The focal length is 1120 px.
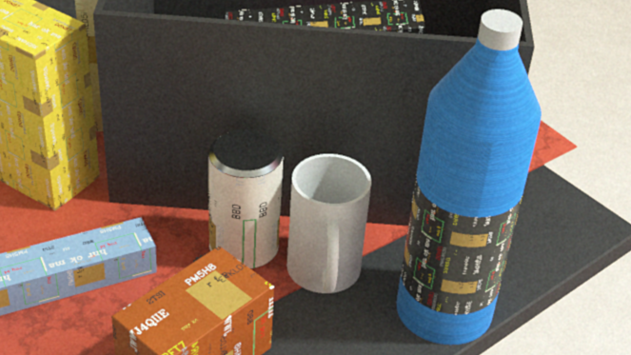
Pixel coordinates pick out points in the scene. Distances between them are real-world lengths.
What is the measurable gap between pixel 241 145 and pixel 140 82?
10.9 centimetres

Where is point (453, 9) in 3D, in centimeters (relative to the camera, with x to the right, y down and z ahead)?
(15.1, -18.4, 124.2)

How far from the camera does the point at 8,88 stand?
1.03 meters

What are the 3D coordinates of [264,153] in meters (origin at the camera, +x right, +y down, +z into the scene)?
(-0.045, -0.021, 0.991)

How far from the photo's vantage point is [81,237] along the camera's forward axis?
3.350 ft

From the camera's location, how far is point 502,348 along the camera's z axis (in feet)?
6.58

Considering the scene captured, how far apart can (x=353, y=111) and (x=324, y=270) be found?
0.15 meters

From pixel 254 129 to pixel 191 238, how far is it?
126mm

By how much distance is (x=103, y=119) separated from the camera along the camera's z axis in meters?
1.04

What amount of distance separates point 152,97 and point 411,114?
236 millimetres

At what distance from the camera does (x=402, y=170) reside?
1064 millimetres

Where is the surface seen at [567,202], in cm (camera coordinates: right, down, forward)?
(25.8, 2.5, 115.5)

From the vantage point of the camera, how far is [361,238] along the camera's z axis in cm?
101.4

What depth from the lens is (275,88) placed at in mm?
1009

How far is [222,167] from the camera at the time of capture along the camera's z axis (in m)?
0.98

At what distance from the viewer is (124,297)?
1.02 meters
